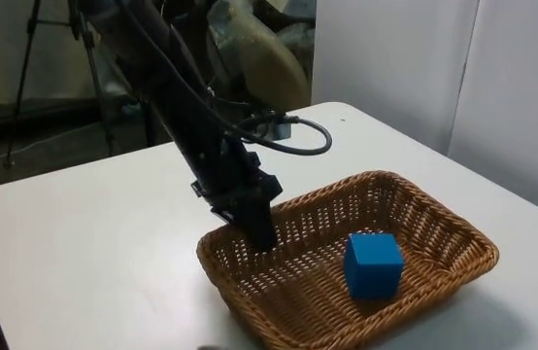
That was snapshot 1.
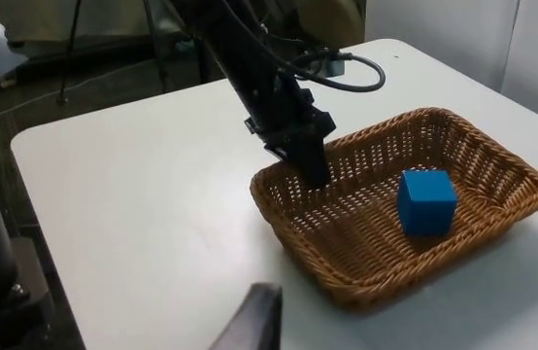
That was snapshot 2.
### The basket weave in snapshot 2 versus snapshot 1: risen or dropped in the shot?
risen

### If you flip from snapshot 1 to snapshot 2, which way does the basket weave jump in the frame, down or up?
up

